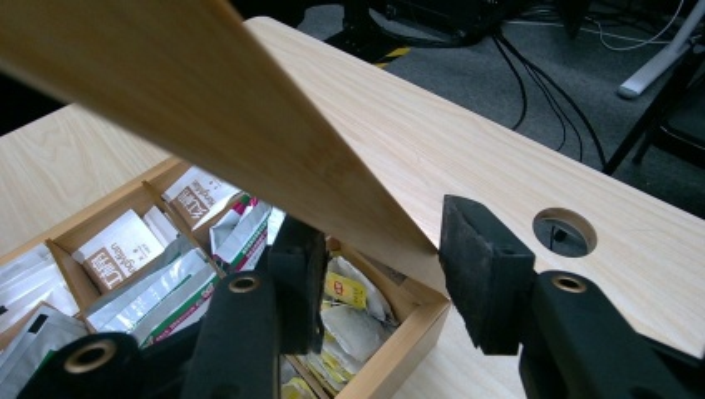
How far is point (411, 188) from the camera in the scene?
1.127ft

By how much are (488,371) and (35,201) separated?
0.448 m

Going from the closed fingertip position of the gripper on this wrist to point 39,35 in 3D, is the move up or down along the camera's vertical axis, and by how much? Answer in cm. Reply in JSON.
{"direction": "up", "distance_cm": 2.3}

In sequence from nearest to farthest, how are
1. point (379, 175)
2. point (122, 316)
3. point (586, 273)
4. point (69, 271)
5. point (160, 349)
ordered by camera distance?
point (160, 349) → point (122, 316) → point (69, 271) → point (586, 273) → point (379, 175)

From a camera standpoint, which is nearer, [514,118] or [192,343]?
[192,343]

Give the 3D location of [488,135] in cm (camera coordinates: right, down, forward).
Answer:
(14.4, -6.7, 38.2)

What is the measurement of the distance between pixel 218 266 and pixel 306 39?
42.0 centimetres

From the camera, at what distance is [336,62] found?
488 mm

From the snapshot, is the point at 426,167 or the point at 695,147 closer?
the point at 426,167

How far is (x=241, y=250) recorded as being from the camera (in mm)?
215

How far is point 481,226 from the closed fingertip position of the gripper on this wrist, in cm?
3.8

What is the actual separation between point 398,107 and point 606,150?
111.3 centimetres

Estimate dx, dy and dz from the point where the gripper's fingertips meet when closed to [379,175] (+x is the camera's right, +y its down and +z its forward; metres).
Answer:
(0.019, -0.030, 0.244)

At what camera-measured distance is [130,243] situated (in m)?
0.261

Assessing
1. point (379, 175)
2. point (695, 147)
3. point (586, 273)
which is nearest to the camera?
point (586, 273)

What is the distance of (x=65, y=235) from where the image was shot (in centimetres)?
24.6

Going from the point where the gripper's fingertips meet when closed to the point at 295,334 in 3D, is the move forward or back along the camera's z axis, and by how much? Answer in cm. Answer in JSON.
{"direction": "back", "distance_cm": 3.8}

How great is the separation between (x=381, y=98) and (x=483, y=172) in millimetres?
154

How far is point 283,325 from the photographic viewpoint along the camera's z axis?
74mm

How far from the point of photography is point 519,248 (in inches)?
2.83

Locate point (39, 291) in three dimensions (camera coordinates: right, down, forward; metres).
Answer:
(-0.204, 0.061, 0.234)

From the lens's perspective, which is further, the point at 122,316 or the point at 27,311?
the point at 27,311

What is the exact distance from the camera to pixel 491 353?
0.077 m

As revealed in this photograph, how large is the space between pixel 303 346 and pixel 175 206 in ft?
0.761

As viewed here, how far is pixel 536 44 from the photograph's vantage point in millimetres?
1616

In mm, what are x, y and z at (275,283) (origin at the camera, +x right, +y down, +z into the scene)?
(-15, 17, 72)

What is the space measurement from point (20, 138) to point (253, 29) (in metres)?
0.340
